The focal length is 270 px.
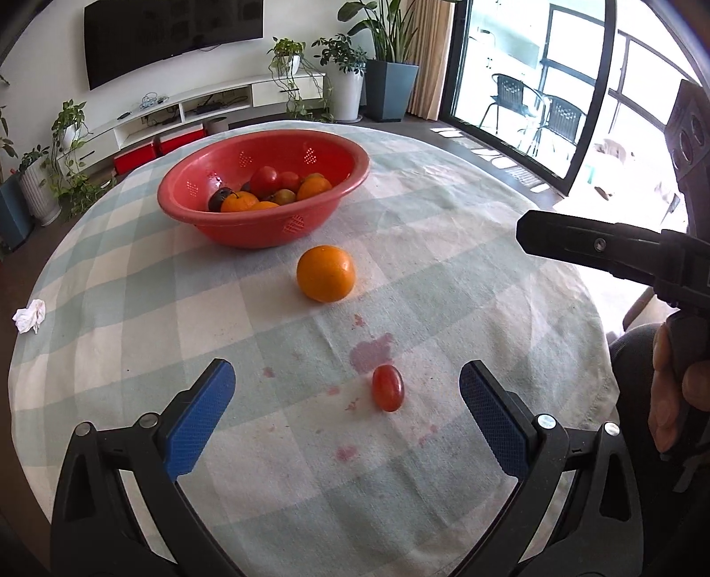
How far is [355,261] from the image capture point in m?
0.221

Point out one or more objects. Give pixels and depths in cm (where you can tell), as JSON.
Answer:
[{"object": "crumpled white tissue", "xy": [29, 315]}, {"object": "small red cherry tomato", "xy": [387, 387], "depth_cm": 14.0}, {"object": "red perforated bowl", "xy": [271, 227]}, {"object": "loose orange", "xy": [326, 274], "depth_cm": 17.2}]

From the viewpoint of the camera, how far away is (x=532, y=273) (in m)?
0.225

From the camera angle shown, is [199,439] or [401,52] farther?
[401,52]

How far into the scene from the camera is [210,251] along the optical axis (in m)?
0.221

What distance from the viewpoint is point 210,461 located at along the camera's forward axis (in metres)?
0.114

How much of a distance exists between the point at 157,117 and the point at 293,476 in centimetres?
230.5

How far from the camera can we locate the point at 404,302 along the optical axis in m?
0.197

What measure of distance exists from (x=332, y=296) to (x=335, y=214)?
0.113 meters

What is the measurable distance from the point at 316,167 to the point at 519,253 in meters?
0.239

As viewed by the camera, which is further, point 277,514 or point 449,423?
point 449,423

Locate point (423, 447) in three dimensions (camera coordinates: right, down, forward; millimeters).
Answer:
(43, 91, 129)

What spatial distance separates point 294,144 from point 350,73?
6.152ft

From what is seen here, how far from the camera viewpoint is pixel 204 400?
0.080m

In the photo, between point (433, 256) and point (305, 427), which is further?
point (433, 256)

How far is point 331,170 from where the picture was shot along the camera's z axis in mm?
273

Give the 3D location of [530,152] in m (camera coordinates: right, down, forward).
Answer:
(1.631, -1.160, 1.808)

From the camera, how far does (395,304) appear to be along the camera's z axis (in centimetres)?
19.5
